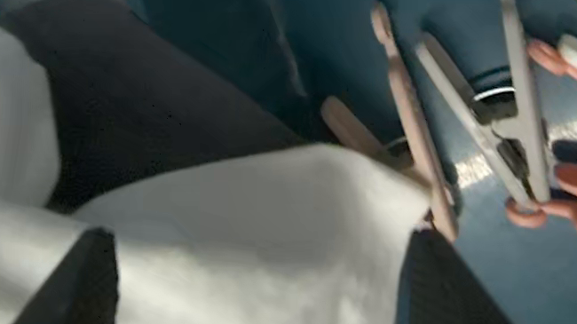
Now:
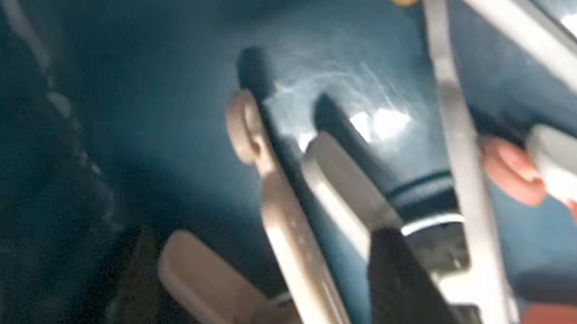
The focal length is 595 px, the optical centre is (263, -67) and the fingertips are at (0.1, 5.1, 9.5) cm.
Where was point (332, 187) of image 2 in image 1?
[432, 61]
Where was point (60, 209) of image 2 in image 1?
[264, 77]
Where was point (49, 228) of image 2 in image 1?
[261, 79]
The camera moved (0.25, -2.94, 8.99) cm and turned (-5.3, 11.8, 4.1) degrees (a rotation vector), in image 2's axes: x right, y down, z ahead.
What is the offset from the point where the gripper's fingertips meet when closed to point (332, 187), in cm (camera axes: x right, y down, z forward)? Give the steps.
Same point in image 1: (432, 61)
Lens distortion: small
With the camera's turn undone = (432, 61) rotated by (5.3, -11.8, -4.1) degrees = (310, -7)
Parallax in y = -7 - 187 = -194 px
Pixels from centre = -7 - (-67) = 60 px
Depth = (focal length · move down - pixels from centre · move ahead) / parallax = (595 · (-2.94) - 60 · 8.99) / (-194) = (-1749.3 - 539.4) / (-194) = -2288.7 / (-194) = 11.8 cm
Right of the camera ≈ 1.4 cm
Down from the camera ≈ 4.7 cm
From the fingertips = (right, down, depth) - fingertips = (1.4, 4.7, 11.8) - (0.1, 5.1, 9.5) = (1.3, -0.4, 2.3) cm
Between the fingers? no
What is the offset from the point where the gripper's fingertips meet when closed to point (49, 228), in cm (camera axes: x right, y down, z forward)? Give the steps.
Same point in image 1: (261, 79)
Lens distortion: small
With the camera's turn undone = (261, 79) rotated by (5.3, -11.8, -4.1) degrees = (146, 28)
Parallax in y = 28 - 228 = -200 px
Pixels from centre = 28 - (-67) = 95 px
Depth = (focal length · move down - pixels from centre · move ahead) / parallax = (595 · (-2.94) - 95 · 8.99) / (-200) = (-1749.3 - 854.05) / (-200) = -2603.35 / (-200) = 13.0 cm
Right of the camera ≈ -4.7 cm
Down from the camera ≈ 6.0 cm
From the fingertips = (right, down, depth) - fingertips = (-4.7, 6.0, 13.0) - (0.1, 5.1, 9.5) = (-4.8, 0.9, 3.5) cm
Between the fingers? no
